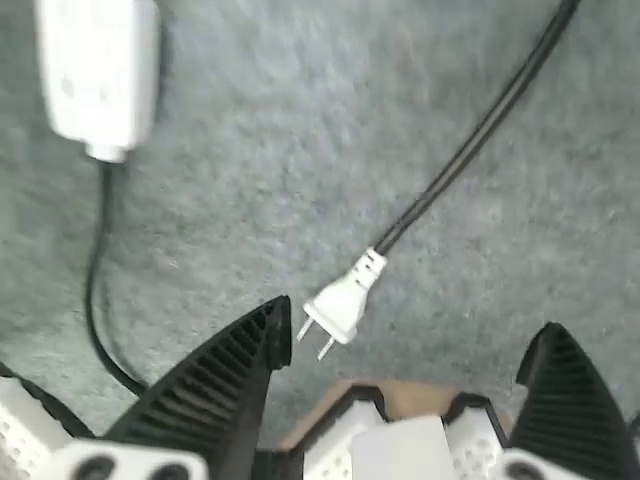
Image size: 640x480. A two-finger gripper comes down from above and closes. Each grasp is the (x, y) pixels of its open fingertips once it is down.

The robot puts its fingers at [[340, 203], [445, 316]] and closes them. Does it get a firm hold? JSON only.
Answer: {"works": false, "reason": "slips"}

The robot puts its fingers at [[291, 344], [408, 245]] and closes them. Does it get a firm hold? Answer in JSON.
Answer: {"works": false, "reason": "slips"}

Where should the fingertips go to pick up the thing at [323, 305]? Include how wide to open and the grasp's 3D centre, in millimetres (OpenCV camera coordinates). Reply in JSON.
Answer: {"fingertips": [[319, 239], [361, 349]], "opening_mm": 58, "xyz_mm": [5, 24, 193]}

